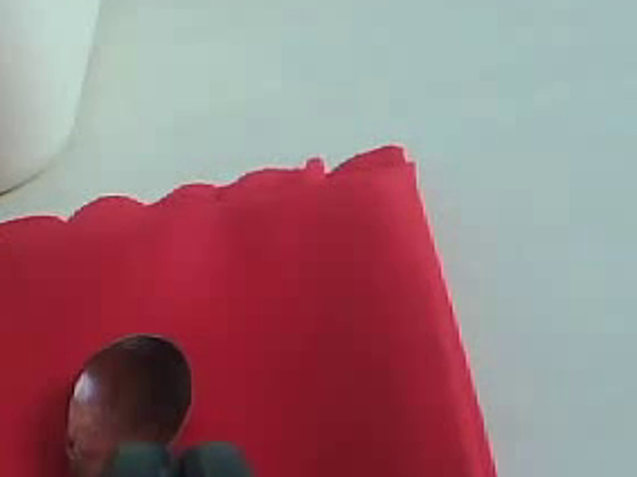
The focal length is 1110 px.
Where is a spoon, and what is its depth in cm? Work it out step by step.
Location: (131, 397)
Edges: (68, 444), (185, 361)
Span in pixels = √((185 - 68)² + (444 - 361)²) = 143 px
Actual span ≈ 4.6 cm
Depth = focal length · actual span / span in pixels = 1110 · 4.6 / 143 = 35.7 cm
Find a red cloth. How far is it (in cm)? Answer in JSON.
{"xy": [295, 282], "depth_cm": 38.9}
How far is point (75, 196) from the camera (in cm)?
47.5
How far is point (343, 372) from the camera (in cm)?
35.0
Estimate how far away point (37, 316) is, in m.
0.408
